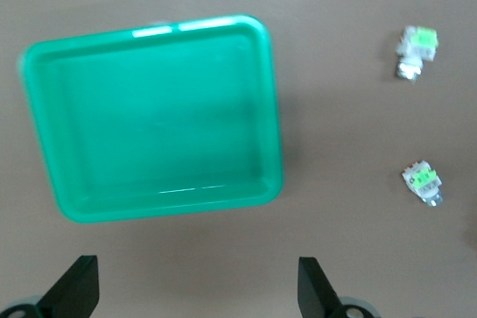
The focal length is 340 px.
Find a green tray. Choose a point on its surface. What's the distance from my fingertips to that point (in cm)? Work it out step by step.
Where the fingertips would meet: at (199, 264), depth ≈ 16.4 cm
Green tray: at (157, 116), depth ≈ 49.3 cm
Forward = object depth - fingertip depth = 49.3 - 16.4 = 32.9 cm
Right of the fingertips ≈ -8.2 cm
Down from the fingertips ≈ -9.0 cm
Straight-line distance = √(forward² + right² + down²) = √(32.9² + (-8.2)² + (-9.0)²) = 35.1 cm
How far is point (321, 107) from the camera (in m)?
0.48
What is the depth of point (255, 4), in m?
0.45
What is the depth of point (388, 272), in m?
0.56
